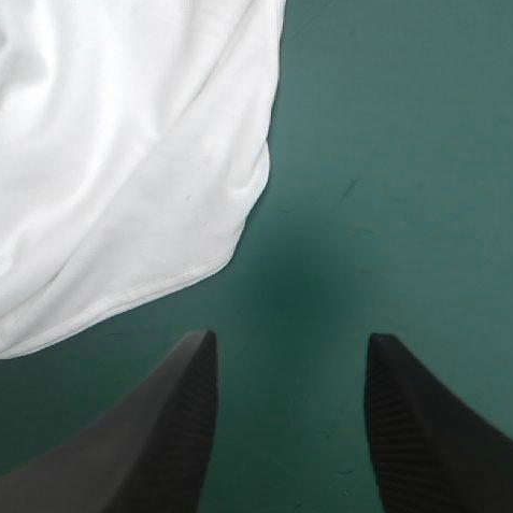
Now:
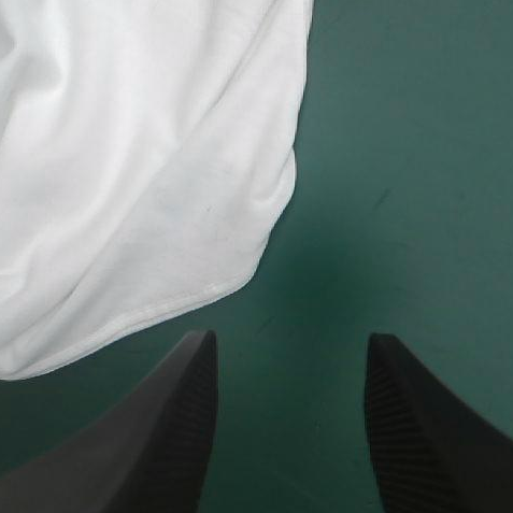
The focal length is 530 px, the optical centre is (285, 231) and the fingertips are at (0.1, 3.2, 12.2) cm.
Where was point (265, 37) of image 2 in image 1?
[240, 38]
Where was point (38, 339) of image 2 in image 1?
[24, 319]
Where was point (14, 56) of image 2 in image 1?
[5, 51]
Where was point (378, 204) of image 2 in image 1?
[345, 194]
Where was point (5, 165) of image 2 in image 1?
out of view
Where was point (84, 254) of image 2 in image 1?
[69, 238]
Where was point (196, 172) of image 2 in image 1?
[176, 162]
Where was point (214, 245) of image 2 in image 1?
[193, 230]
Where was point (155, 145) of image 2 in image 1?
[137, 137]
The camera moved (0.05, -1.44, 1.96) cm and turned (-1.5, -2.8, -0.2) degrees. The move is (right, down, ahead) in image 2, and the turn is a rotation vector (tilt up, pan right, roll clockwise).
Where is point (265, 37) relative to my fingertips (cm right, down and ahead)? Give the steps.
In image 1: (240, 38)
Lens distortion: small
Without the rotation = (240, 38) rotated by (1.5, 2.8, 0.2) degrees = (266, 23)
Shift in y = 23 - 37 = -14 px
Pixels from centre = 23 - 231 = -208 px
Depth = (focal length * move down - pixels from centre * move ahead) / shift = (530 * (-1.44) - (-208) * 1.96) / (-14) = (-763.2 - (-407.68)) / (-14) = -355.52 / (-14) = 25.4 cm
Right of the camera = (x - centre x) * depth / focal length = (265 - 285) * 25.4 / 530 = -1.0 cm
Down from the camera = (y - centre y) * depth / focal length = (37 - 231) * 25.4 / 530 = -9.3 cm
Offset = (right, down, depth) - fingertips = (-1.0, -9.3, 25.4) - (0.1, 3.2, 12.2) = (-1.1, -12.5, 13.2) cm
Would the fingertips close on that exact spot? no
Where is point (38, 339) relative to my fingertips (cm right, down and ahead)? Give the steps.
In image 1: (24, 319)
Lens distortion: small
Without the rotation = (24, 319) rotated by (1.5, 2.8, 0.2) degrees = (56, 302)
Shift in y = 302 - 339 = -37 px
Pixels from centre = 302 - 231 = 71 px
Depth = (focal length * move down - pixels from centre * move ahead) / shift = (530 * (-1.44) - 71 * 1.96) / (-37) = (-763.2 - 139.16) / (-37) = -902.36 / (-37) = 24.4 cm
Right of the camera ≈ -11.2 cm
Down from the camera ≈ 4.9 cm
Offset = (right, down, depth) - fingertips = (-11.2, 4.9, 24.4) - (0.1, 3.2, 12.2) = (-11.3, 1.7, 12.2) cm
Would the fingertips close on that exact spot? no
